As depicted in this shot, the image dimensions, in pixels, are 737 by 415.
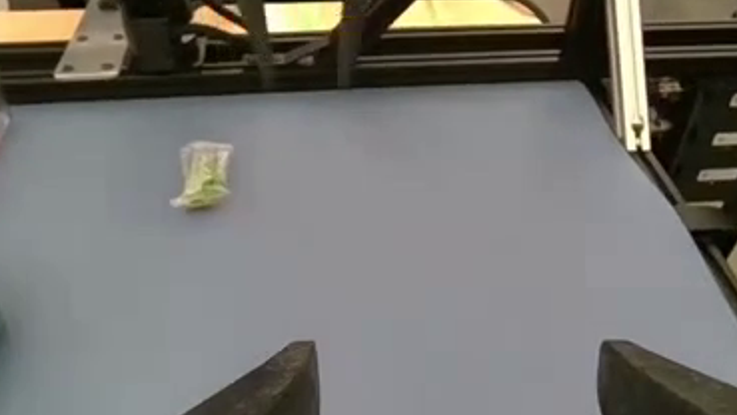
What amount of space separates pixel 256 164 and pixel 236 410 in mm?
414

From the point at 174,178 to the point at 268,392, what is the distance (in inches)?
16.11

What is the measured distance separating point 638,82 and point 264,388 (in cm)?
50.2

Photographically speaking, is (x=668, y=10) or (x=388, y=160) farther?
(x=668, y=10)

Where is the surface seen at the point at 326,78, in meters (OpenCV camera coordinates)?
(-0.035, -0.108, 0.563)

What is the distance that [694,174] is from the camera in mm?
653

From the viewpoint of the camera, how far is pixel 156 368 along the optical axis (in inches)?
13.45

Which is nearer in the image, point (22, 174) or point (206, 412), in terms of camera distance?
point (206, 412)

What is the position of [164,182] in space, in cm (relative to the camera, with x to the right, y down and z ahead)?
(-14.3, -1.7, 46.6)

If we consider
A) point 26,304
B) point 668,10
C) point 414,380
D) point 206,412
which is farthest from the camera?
point 668,10

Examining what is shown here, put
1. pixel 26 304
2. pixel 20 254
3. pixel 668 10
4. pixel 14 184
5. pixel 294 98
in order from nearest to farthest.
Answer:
pixel 26 304, pixel 20 254, pixel 14 184, pixel 294 98, pixel 668 10

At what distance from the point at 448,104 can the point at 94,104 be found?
0.949 ft

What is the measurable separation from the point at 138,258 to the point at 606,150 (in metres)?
0.348

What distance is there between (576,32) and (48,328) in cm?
46.3

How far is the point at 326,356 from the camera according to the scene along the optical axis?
13.68 inches

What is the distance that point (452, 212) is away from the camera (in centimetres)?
44.0

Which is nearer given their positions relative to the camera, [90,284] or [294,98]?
[90,284]

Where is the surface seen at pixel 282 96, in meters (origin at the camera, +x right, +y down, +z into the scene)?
(-0.071, -0.091, 0.556)

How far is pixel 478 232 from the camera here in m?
0.425

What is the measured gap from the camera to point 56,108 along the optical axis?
543 mm

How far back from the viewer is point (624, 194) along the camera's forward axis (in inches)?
17.94

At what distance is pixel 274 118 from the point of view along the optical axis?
53.1cm

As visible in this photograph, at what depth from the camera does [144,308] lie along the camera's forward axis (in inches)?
14.75
